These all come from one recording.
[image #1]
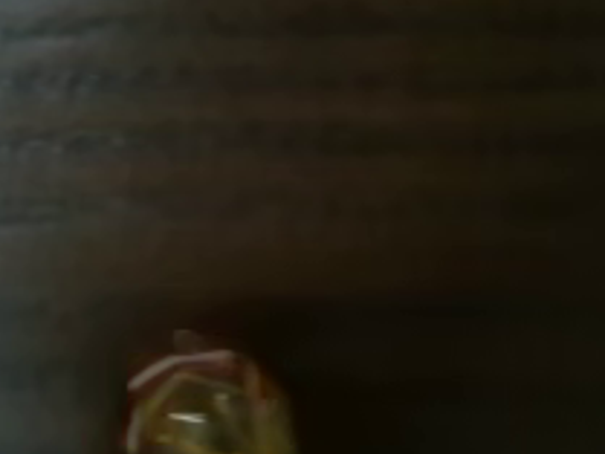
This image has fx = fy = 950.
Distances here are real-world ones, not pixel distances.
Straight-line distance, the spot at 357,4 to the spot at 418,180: 16 millimetres.
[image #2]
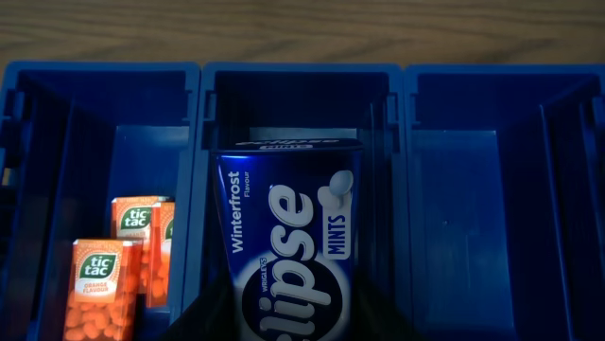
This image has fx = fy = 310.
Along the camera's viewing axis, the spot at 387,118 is 152 millimetres out.
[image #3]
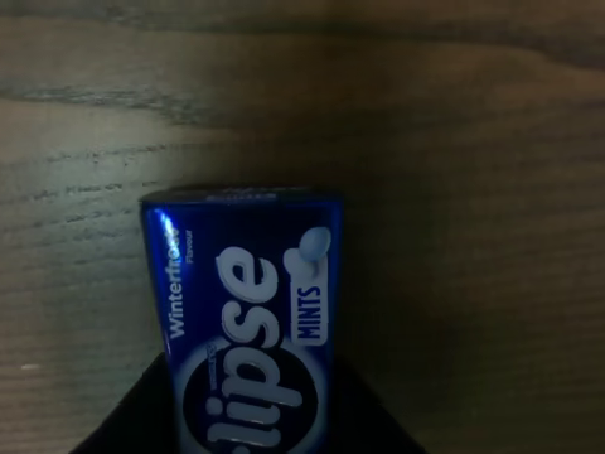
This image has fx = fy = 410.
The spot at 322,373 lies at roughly 76 millimetres from the camera.
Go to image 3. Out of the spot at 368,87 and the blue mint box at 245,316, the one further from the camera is the spot at 368,87.
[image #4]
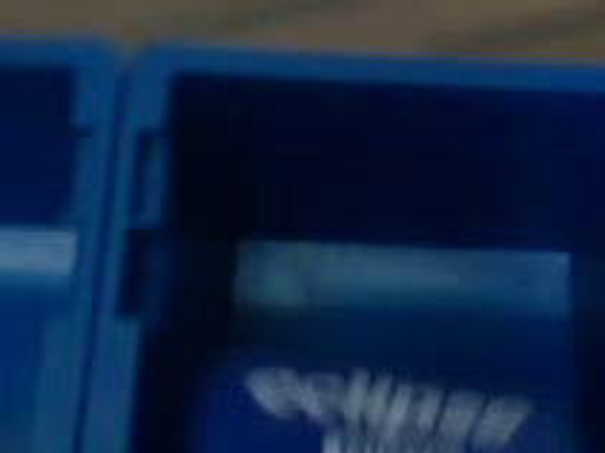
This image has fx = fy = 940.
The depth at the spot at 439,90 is 154 millimetres.
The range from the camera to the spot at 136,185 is 147 millimetres.
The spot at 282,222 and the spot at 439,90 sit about 66 millimetres from each other.
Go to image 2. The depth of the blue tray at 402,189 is 141 millimetres.
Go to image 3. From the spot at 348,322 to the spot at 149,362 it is 51 millimetres.
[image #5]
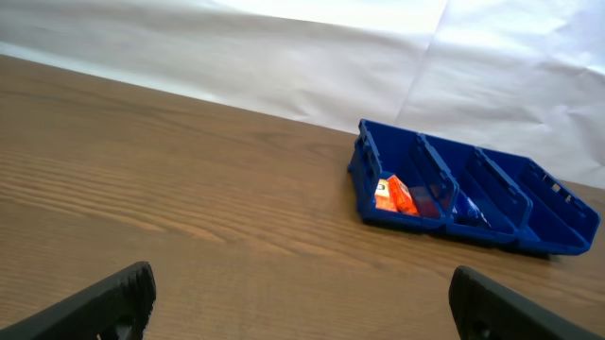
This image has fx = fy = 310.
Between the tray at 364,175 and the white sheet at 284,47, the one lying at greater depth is the white sheet.
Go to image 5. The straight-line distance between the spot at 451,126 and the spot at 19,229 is 663 millimetres.
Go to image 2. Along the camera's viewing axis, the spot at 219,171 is 74 millimetres out.
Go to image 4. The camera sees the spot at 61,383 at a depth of 136 millimetres.
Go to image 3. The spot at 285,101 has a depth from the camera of 92 millimetres.
